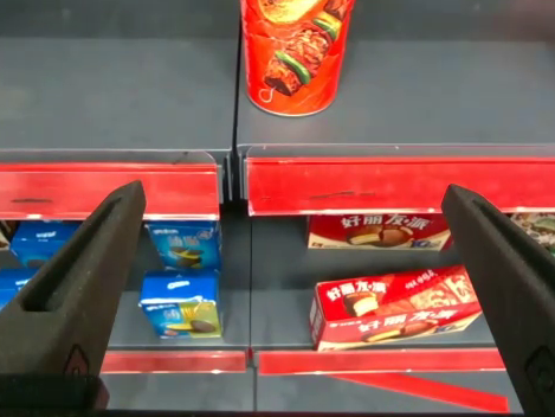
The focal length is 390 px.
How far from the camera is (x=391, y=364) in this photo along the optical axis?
1.766ft

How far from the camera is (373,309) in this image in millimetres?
469

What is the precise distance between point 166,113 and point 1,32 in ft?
0.623

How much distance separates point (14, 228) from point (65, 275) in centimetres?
57.5

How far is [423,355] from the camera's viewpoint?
0.536 metres

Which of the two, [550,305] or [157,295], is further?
[157,295]

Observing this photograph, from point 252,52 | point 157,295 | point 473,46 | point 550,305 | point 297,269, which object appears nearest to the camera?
point 550,305

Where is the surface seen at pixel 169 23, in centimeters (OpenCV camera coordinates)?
(-9.3, -16.0, 32.9)

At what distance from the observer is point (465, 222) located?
0.367 ft

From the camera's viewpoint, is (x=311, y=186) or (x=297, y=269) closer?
(x=311, y=186)

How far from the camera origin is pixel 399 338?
526 millimetres

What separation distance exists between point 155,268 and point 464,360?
0.456 meters

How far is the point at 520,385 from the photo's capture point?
0.286 feet

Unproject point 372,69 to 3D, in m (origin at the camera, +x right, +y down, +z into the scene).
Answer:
(0.071, -0.105, 0.292)

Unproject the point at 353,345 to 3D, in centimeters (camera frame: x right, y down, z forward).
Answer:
(10.1, 18.3, 51.9)

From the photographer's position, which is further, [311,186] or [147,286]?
[147,286]

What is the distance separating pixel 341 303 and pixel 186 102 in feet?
1.020

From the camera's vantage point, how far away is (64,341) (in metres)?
0.070

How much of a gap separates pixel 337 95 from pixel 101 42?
201 millimetres

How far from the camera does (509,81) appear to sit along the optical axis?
0.944ft

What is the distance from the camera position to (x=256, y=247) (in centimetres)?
60.4

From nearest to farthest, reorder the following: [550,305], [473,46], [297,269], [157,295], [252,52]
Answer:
[550,305] → [252,52] → [473,46] → [157,295] → [297,269]

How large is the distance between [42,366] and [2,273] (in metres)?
0.490
